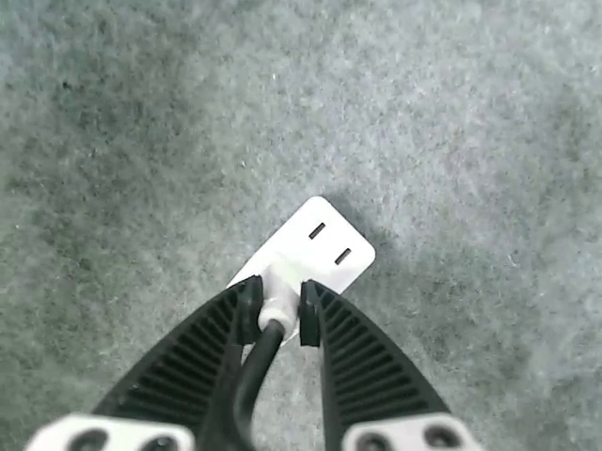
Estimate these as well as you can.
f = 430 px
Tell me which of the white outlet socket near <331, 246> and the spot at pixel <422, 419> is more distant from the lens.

the white outlet socket near <331, 246>

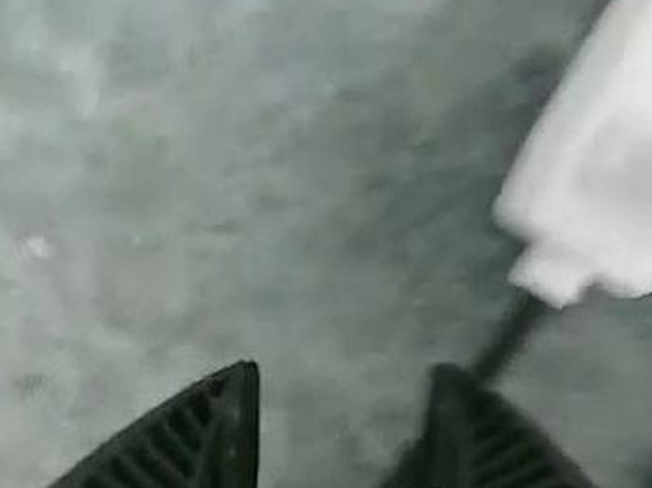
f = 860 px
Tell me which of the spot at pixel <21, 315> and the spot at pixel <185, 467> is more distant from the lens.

the spot at pixel <21, 315>

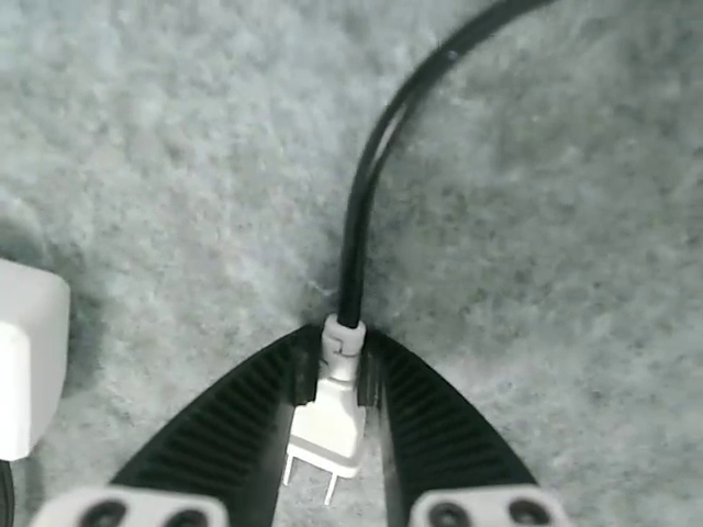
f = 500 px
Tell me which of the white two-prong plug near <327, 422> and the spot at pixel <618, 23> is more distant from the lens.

the white two-prong plug near <327, 422>

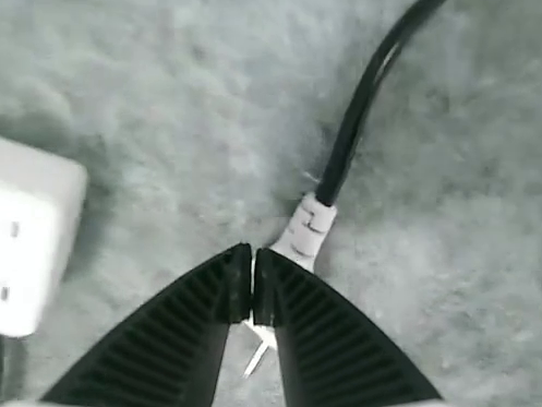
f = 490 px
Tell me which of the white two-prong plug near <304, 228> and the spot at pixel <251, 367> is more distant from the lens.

the spot at pixel <251, 367>

